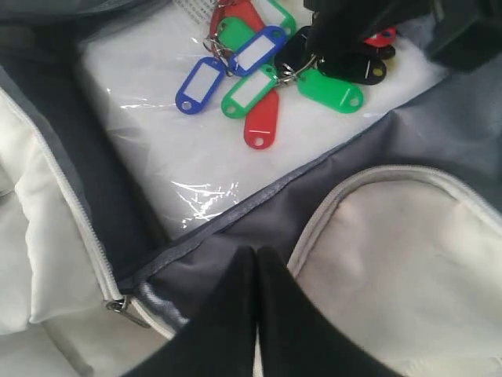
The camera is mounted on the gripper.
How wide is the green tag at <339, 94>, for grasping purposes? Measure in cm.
That'd be about 1.8 cm.
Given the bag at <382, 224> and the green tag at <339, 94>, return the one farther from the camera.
the green tag
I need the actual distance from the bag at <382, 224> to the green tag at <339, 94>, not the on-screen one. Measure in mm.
I'd say 93 mm.
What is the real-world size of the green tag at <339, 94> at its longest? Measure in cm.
About 4.5 cm, I think.
